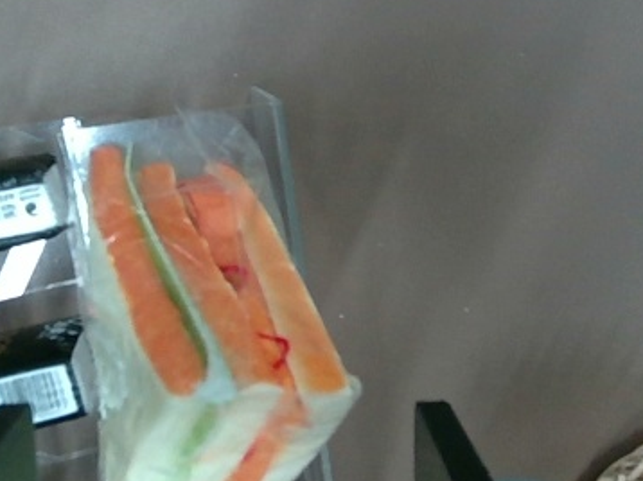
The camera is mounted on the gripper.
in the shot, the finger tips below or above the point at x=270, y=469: above
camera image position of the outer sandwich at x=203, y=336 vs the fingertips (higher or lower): higher
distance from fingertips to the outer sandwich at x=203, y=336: 2 cm
